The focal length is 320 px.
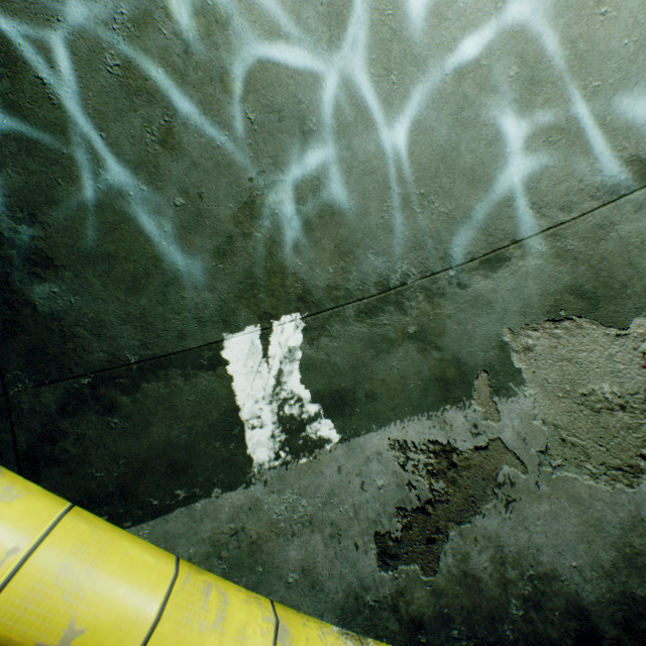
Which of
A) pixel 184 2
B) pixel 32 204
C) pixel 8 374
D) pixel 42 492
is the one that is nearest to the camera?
pixel 42 492

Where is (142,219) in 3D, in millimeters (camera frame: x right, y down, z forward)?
(-1133, -651, 2031)

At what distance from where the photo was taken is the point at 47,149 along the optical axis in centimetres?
175

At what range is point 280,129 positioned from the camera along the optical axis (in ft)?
6.52

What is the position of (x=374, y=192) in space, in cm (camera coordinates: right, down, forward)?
(35, -89, 220)

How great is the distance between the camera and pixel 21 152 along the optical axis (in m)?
1.72

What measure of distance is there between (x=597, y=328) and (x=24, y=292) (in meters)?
3.52

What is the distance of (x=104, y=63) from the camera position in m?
1.63

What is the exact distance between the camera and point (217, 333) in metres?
2.27

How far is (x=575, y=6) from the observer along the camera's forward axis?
167 centimetres

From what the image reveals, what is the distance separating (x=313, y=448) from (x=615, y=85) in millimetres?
2793

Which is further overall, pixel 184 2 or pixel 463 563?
pixel 463 563

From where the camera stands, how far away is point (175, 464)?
2.11m

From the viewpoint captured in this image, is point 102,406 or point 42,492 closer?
point 42,492

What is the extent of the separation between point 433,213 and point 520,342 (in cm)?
105

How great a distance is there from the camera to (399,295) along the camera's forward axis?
2332 millimetres

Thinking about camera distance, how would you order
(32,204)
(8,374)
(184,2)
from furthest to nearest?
(8,374) → (32,204) → (184,2)

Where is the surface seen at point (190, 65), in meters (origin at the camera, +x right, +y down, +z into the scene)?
(-0.71, -1.38, 1.73)

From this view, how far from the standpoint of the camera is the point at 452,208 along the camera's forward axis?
221 centimetres

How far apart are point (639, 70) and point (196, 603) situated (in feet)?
10.8

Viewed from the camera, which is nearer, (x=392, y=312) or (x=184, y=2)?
(x=184, y=2)

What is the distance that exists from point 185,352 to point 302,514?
1.34m

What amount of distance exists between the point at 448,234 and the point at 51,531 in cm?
252
